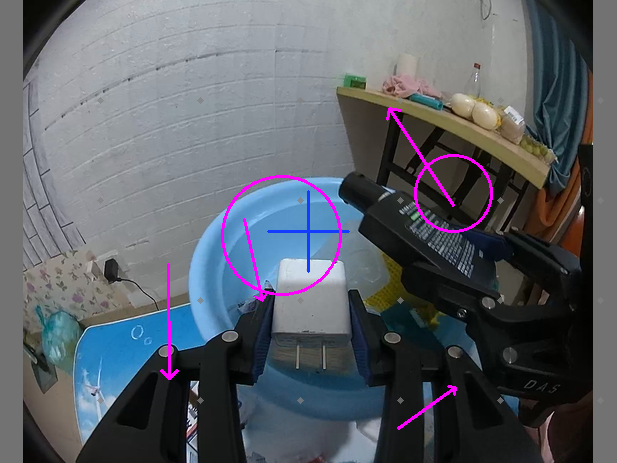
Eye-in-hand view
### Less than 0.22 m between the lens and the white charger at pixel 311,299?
yes

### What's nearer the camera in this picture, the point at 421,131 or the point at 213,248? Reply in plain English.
In this photo, of the point at 421,131 and the point at 213,248, the one closer to the camera is the point at 213,248.

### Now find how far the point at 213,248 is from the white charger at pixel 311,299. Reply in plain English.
The 3D distance between the white charger at pixel 311,299 and the point at 213,248 comes to 0.114 m.

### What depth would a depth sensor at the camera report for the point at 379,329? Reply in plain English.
Relative to the camera, the point at 379,329 sits at a depth of 0.084 m.

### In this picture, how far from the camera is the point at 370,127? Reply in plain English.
From the viewpoint of this photo, the point at 370,127 is 0.689 m away.

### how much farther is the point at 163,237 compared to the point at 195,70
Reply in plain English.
Subtracting the depth of the point at 195,70 from that of the point at 163,237 gives 0.237 m.

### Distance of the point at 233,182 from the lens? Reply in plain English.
The camera's distance to the point at 233,182 comes out to 0.603 m.

